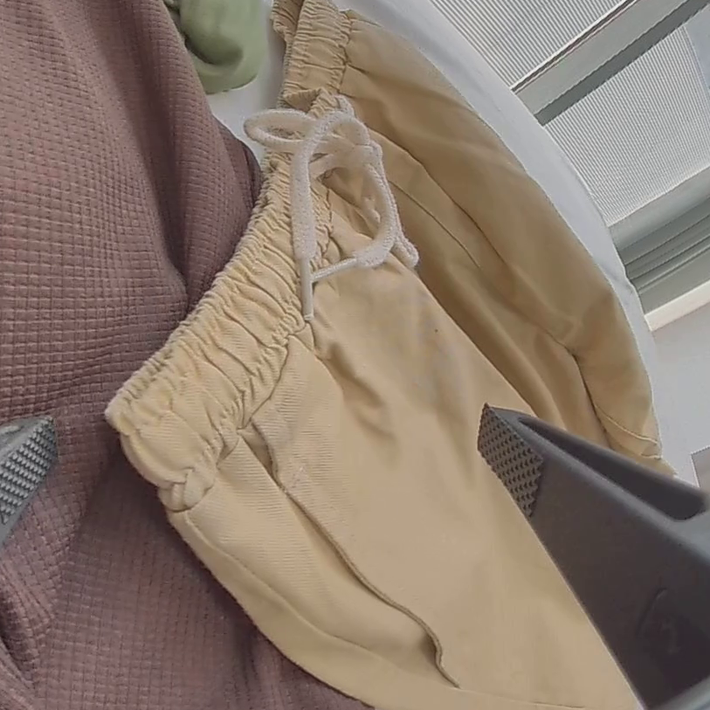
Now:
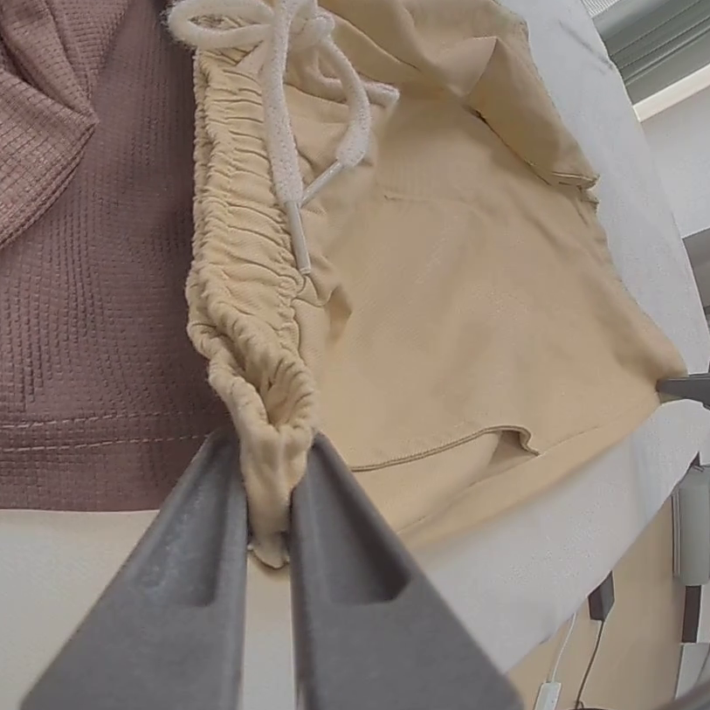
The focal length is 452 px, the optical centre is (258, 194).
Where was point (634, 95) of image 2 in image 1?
[646, 305]
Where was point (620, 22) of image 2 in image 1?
[633, 234]
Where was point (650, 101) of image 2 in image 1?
[661, 311]
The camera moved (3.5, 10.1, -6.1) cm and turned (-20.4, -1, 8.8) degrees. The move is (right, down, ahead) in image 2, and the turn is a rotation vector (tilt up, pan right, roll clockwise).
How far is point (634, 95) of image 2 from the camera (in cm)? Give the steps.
Match in image 1: (646, 305)
Lens distortion: too large to triangulate
Depth ≈ 165.1 cm
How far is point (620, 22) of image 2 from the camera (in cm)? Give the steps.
Match in image 1: (633, 234)
Lens distortion: too large to triangulate
Depth ≈ 140.0 cm
